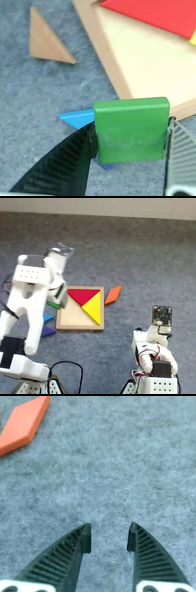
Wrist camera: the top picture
Tell me the distance between the camera and the wooden tray at (100, 50). Use centimeters. Roughly is fine. Don't use digits.
Sixteen centimetres.
Okay, the chunky green square at (131, 130) versus the spot at (118, 35): which one's closer to the camera?
The chunky green square at (131, 130).
Report the depth value at the spot at (71, 106). Use centimeters. Roughly is fine. Don't use digits.
Nineteen centimetres.
The chunky green square at (131, 130) is how far from the spot at (71, 106), in centimeters? Roughly is fine. Don't use digits.
Eight centimetres.
What depth would a depth sensor at the camera report for the spot at (64, 109), in centimeters? Roughly is fine. Don't use digits.
Twenty centimetres.
Quick one: depth of the spot at (32, 127), in centimeters? Roughly is fine. Don't use digits.
Twenty-one centimetres.
